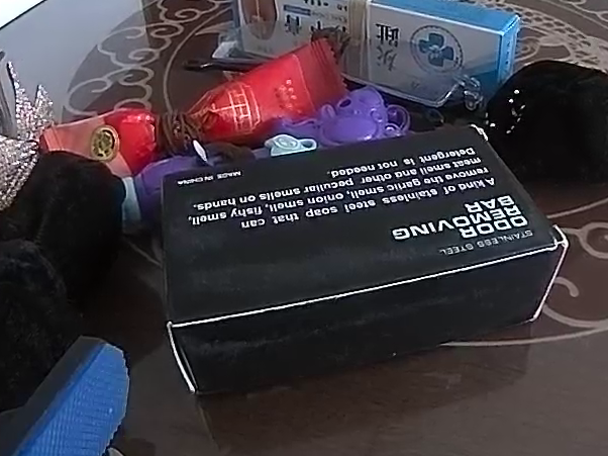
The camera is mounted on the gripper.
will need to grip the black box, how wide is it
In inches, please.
2.2 inches

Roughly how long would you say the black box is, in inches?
3.5 inches

